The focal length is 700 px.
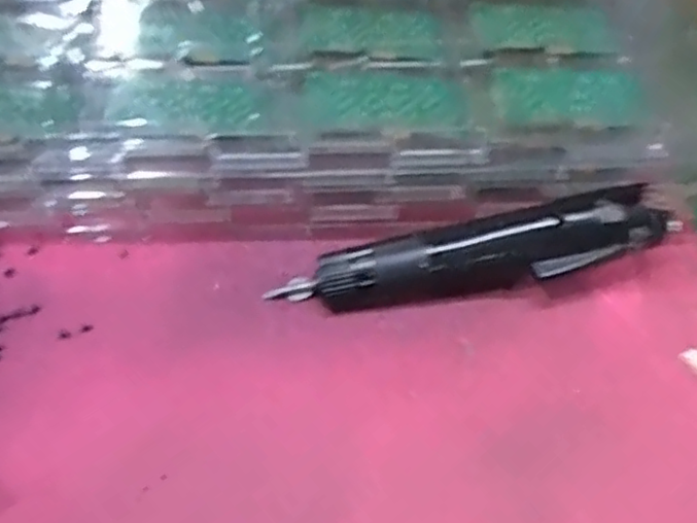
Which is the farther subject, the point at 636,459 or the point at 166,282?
the point at 166,282

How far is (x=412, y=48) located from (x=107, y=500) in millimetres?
322

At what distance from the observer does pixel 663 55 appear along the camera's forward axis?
448 millimetres

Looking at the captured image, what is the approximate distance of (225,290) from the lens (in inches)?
16.35

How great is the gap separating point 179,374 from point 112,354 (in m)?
0.042

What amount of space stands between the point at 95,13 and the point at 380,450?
14.08 inches

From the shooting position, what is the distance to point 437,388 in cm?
39.3

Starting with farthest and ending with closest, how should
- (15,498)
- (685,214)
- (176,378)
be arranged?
(685,214)
(176,378)
(15,498)

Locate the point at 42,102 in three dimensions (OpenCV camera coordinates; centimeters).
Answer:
(-18.8, -9.8, 42.8)

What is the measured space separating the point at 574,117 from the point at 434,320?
0.493ft

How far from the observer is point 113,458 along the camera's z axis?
1.190 ft

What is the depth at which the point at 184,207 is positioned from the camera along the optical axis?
1.386ft

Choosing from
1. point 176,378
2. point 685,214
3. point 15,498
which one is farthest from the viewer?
point 685,214

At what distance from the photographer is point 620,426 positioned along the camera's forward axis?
379mm

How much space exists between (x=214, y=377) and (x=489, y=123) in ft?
0.726

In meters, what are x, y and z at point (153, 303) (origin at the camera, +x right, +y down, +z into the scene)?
(-0.114, 0.024, 0.412)

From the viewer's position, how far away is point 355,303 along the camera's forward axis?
0.409m

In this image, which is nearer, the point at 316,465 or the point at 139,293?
the point at 316,465

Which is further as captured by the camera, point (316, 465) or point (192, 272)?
point (192, 272)

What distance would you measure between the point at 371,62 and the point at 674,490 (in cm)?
29.9

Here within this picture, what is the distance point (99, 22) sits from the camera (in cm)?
49.0

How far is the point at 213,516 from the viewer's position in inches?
13.87

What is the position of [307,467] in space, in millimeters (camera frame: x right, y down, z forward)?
(-22, 108, 370)
